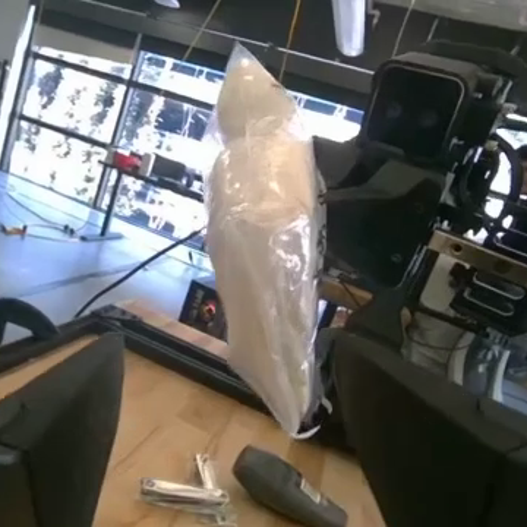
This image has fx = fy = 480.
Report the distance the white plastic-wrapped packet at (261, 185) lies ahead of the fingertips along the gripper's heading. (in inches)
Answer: 1.2 in
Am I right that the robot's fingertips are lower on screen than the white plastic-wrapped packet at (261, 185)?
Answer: Yes
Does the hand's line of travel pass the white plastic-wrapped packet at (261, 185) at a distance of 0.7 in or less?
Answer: No
